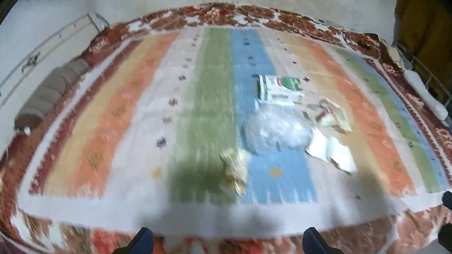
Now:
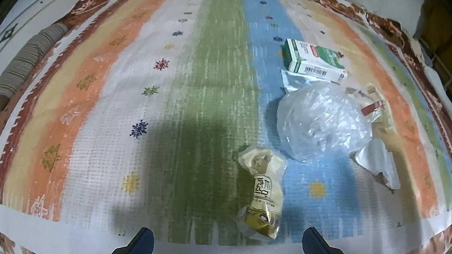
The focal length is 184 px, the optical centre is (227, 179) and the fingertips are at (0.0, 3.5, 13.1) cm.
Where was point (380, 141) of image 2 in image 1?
[334, 139]
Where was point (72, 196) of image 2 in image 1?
[114, 182]
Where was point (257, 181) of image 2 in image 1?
[232, 169]
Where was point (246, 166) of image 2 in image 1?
[226, 161]
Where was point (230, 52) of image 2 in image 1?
[218, 90]
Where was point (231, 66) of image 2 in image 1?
[219, 101]
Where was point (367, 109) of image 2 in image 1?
[320, 116]
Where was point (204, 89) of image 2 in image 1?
[201, 117]
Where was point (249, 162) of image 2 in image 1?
[228, 158]
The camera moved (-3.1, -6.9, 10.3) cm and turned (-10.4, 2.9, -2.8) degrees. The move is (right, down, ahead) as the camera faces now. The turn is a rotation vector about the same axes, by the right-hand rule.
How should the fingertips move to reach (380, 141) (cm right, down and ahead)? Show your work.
Same point in image 1: (334, 139)
Lens distortion: too large to triangulate
Estimated depth ≈ 19.9 cm
Right of the camera ≈ 22.7 cm
Down from the camera ≈ -5.7 cm
From the fingertips = (right, down, depth) - fingertips = (22.7, -5.7, 19.9) - (0.0, 3.5, 13.1) = (22.7, -9.2, 6.8) cm
If I closed now, would that point be between the fingertips? no
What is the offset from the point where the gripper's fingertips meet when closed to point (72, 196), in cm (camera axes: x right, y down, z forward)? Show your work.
Same point in image 1: (114, 182)
Lens distortion: too large to triangulate
Estimated depth ≈ 14.7 cm
Right of the camera ≈ -17.0 cm
Down from the camera ≈ 1.9 cm
From the fingertips = (right, down, depth) - fingertips = (-17.0, 1.9, 14.7) - (0.0, 3.5, 13.1) = (-17.0, -1.6, 1.6) cm
If I closed now, would that point be between the fingertips? no
